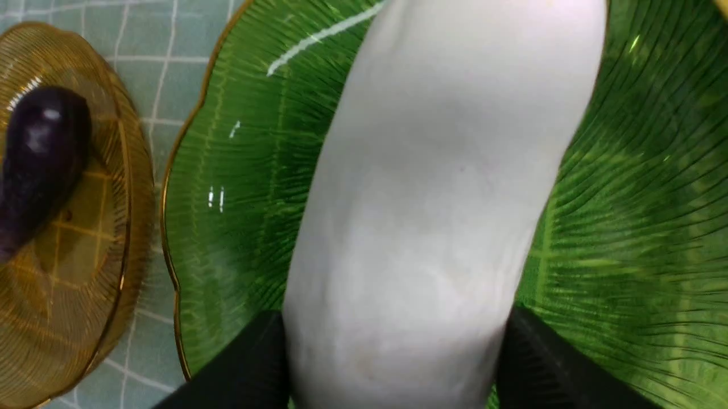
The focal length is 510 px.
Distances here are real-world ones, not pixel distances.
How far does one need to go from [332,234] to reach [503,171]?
34mm

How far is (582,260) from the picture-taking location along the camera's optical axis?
7.59 inches

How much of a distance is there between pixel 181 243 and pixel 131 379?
0.417 ft

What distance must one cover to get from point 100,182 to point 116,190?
0.80 inches

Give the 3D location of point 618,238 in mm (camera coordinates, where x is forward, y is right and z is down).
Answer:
(186, 88, 9)

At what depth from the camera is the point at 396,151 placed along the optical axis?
0.093m

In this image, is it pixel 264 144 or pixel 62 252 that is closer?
pixel 264 144

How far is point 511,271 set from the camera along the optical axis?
103mm

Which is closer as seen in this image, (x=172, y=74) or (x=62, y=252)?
(x=172, y=74)

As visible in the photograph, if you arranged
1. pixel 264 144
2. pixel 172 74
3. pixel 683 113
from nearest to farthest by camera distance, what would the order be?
pixel 683 113, pixel 264 144, pixel 172 74

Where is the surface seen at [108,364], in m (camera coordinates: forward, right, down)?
(0.326, -0.167, 0.095)

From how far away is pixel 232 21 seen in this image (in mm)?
238

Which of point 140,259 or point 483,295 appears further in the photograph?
point 140,259

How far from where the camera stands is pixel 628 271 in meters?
0.183

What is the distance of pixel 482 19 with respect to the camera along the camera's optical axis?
9.0 centimetres

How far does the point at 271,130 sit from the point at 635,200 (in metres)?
0.165

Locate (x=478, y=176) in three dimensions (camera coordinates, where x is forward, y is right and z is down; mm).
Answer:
(93, 19, -7)

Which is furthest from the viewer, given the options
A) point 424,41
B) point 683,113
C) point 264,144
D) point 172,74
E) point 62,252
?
point 62,252

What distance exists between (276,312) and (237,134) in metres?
0.158

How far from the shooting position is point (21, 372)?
0.345 meters

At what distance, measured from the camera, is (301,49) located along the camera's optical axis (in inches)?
9.55

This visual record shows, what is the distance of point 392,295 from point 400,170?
23 mm

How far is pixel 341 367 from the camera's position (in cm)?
9.8
